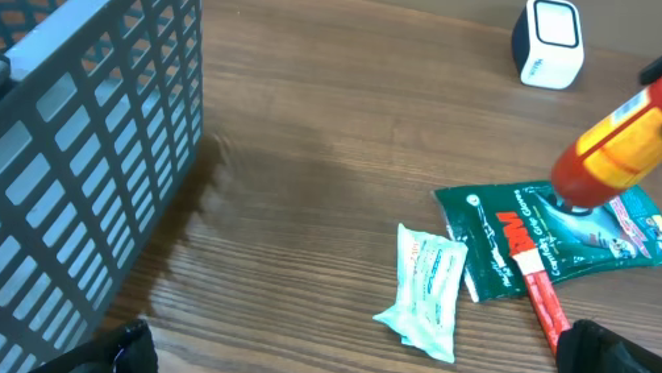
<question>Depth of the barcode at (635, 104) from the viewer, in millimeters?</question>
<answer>323 mm.</answer>
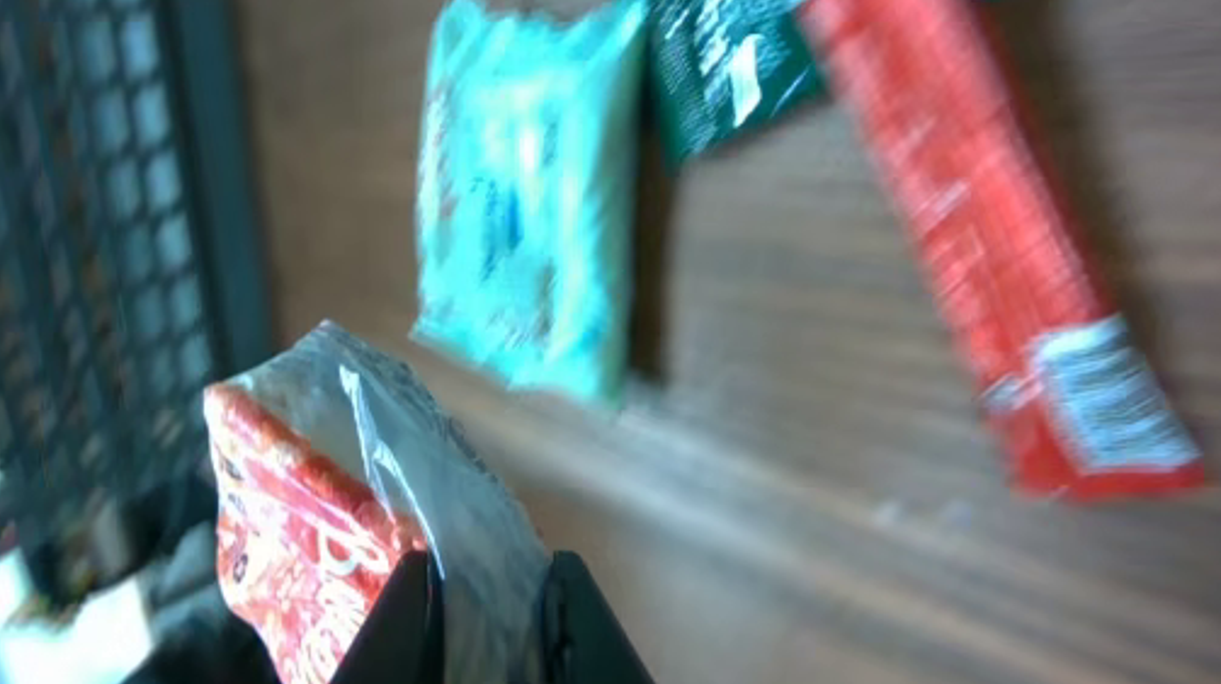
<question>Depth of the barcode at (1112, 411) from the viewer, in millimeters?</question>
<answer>151 mm.</answer>
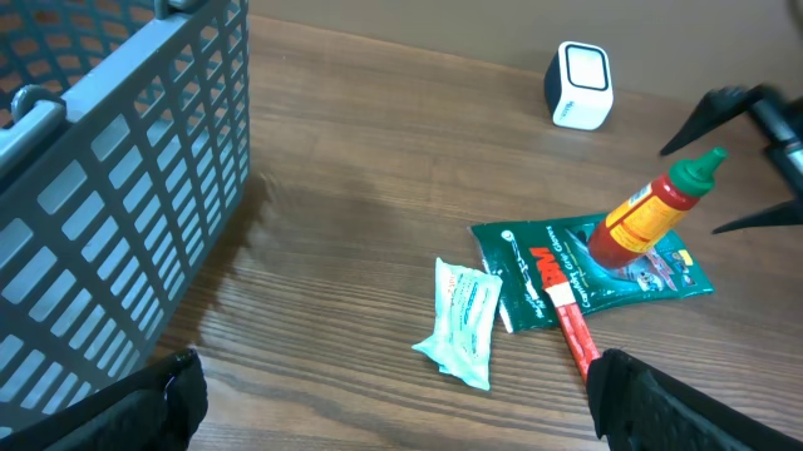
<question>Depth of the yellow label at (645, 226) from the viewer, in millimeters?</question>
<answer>427 mm.</answer>
